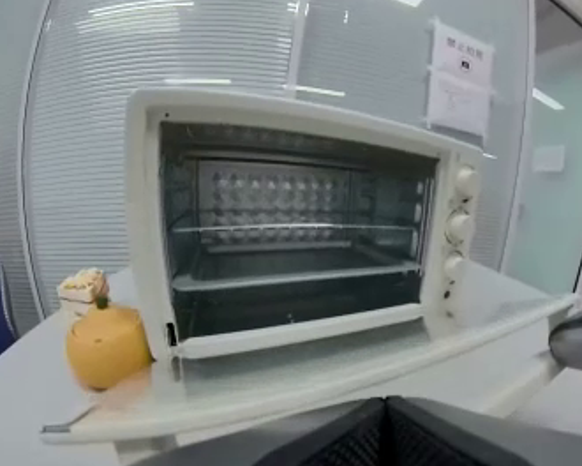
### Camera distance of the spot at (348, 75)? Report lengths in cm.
The spot at (348, 75) sits about 89.6 centimetres away.

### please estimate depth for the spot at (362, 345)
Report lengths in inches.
I'd estimate 11.9 inches.

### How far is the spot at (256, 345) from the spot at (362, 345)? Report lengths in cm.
Estimated: 13.0 centimetres.

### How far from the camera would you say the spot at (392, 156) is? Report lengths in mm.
Depth: 331 millimetres.

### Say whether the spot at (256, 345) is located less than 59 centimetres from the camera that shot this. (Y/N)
Y

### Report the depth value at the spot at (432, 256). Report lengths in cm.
Maybe 32.0 centimetres.

